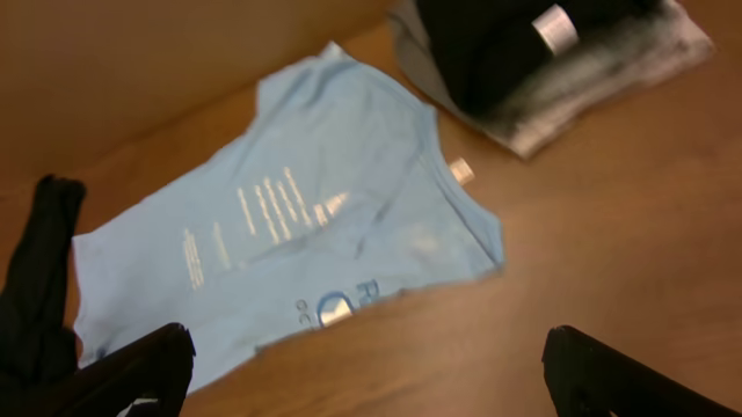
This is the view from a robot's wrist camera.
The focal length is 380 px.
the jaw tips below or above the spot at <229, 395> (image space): above
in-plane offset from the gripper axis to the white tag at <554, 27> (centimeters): right: 18, up: 8
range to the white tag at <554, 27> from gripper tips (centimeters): 38
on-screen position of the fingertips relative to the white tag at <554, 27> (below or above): below
